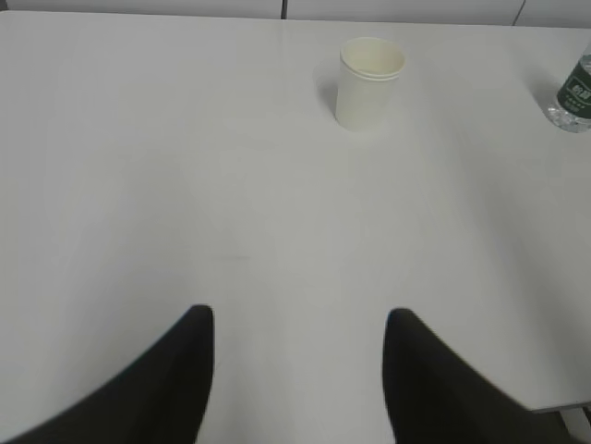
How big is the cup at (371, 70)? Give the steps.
Physical size ≈ 9.9 cm
Edges: (366, 129), (374, 37)
Size in the image = √((374 - 366)² + (129 - 37)²) = 92 px
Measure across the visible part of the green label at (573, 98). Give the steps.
Physical size ≈ 5.2 cm
Edges: (573, 69), (573, 114)
Size in the image = 114 - 69 = 45 px
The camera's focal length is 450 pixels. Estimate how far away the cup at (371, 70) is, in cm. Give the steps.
Depth = focal length · physical size / size in the image = 450 · 9.9 / 92 = 48.4 cm
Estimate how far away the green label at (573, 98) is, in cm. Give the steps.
Depth = focal length · physical size / size in the image = 450 · 5.2 / 45 = 52.0 cm
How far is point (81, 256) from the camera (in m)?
0.395
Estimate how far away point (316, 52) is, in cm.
63.8
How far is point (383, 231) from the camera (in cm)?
44.5
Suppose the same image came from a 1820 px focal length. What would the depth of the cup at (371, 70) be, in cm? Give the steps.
Depth = focal length · physical size / size in the image = 1820 · 9.9 / 92 = 195.8 cm
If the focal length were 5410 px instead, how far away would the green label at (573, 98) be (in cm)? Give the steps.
Depth = focal length · physical size / size in the image = 5410 · 5.2 / 45 = 625.2 cm
